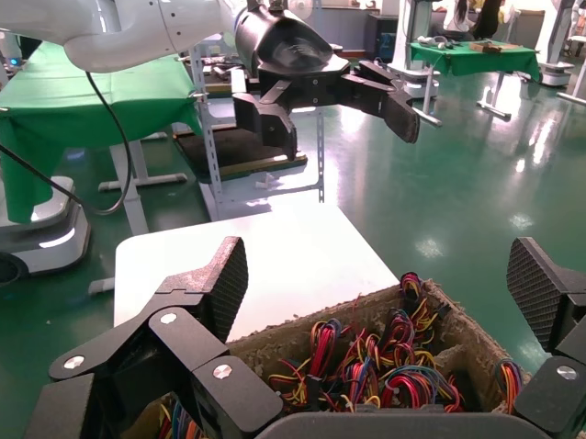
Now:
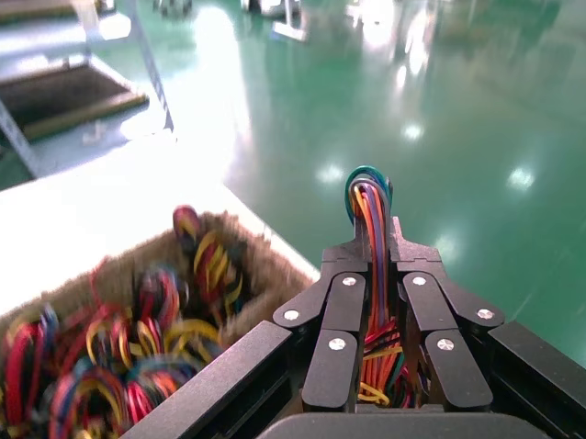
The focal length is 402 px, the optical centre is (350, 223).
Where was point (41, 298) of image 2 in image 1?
[325, 310]
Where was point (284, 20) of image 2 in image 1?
[420, 103]
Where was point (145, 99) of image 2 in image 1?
[305, 161]
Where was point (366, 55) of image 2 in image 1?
[489, 145]
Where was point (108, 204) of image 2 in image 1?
[291, 245]
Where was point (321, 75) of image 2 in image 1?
[445, 156]
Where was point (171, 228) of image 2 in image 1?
[397, 284]
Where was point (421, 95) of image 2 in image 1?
[536, 188]
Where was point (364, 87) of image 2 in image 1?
[485, 173]
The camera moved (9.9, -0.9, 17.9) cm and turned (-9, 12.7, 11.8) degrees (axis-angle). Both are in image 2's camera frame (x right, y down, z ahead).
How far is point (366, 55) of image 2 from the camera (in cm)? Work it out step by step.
In image 1: (489, 145)
Lens distortion: small
Without the rotation = (489, 145) rotated by (9, -12.7, -11.8) degrees = (374, 64)
Disparity in y = 64 - 55 = 9 px, too small to triangulate
Depth ~ 320.3 cm
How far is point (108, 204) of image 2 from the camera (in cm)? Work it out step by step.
In image 1: (291, 245)
Lens distortion: small
Without the rotation = (291, 245) rotated by (9, -12.7, -11.8) degrees = (195, 203)
Disparity in x = 195 - 108 = 87 px
Pixels from centre = 195 - 350 = -155 px
Depth = (focal length * move right - pixels from centre * move ahead) / disparity = (402 * 9.9 - (-155) * 17.9) / 87 = (3979.8 - (-2774.5)) / 87 = 6754.3 / 87 = 77.6 cm
